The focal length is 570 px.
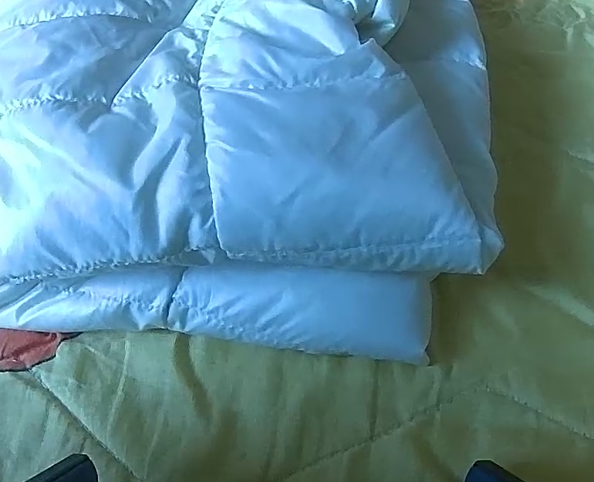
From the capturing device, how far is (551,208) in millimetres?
208

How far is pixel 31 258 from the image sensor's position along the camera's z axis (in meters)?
0.153

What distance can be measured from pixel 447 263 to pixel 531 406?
0.170 ft

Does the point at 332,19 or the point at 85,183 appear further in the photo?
the point at 332,19

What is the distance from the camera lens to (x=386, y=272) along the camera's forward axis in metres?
0.169

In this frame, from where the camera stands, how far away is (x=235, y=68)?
165mm

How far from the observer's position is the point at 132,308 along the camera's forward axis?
0.178m

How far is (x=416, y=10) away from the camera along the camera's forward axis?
0.219m

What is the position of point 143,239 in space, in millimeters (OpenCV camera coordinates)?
(-40, -1, 149)

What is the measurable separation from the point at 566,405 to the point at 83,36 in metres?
0.198

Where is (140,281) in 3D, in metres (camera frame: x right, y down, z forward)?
(-0.049, 0.012, 0.174)

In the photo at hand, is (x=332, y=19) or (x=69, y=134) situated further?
(x=332, y=19)

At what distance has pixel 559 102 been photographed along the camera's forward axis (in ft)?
0.839

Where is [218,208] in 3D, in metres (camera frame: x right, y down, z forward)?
(-0.020, -0.009, 0.148)

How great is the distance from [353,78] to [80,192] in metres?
0.083

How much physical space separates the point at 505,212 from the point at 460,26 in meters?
0.079

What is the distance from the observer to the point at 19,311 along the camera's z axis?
18.5cm

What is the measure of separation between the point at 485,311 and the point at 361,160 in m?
0.071

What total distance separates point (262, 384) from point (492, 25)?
10.16 inches

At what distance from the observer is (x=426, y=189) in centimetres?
14.9
